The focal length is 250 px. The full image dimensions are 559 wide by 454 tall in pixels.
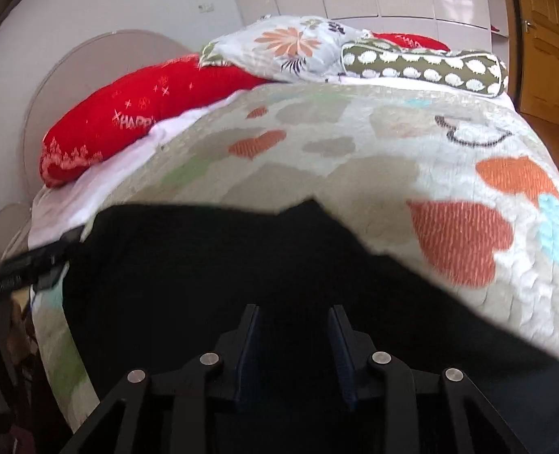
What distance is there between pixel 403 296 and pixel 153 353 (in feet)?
0.567

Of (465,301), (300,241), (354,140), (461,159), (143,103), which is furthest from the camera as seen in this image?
(143,103)

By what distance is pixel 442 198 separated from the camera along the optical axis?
7.18 inches

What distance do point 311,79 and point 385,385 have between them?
672 mm

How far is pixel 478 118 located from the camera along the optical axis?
273 mm

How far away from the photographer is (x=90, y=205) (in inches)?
17.29

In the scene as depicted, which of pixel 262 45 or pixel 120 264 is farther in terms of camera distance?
pixel 262 45

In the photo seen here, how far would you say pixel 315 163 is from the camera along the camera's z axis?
0.276 meters

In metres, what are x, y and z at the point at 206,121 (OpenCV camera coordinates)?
(-0.171, -0.246, 0.526)

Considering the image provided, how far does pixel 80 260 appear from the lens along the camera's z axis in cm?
21.5

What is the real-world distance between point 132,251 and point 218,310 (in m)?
0.126

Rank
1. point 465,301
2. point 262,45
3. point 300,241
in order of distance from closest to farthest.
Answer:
point 465,301, point 300,241, point 262,45

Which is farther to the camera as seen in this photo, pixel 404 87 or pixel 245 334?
pixel 404 87

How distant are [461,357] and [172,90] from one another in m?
0.858

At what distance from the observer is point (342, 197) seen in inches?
8.74

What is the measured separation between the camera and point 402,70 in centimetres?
44.3

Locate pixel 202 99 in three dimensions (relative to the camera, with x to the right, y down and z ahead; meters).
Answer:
(-0.243, -0.404, 0.688)

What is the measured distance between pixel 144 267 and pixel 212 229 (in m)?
0.073

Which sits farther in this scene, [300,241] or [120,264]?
[120,264]

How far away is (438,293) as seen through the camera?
0.128 metres

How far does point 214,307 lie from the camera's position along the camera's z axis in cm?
15.9

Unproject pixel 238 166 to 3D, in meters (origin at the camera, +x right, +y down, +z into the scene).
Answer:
(-0.054, -0.080, 0.324)

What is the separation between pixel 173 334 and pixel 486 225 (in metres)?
0.253
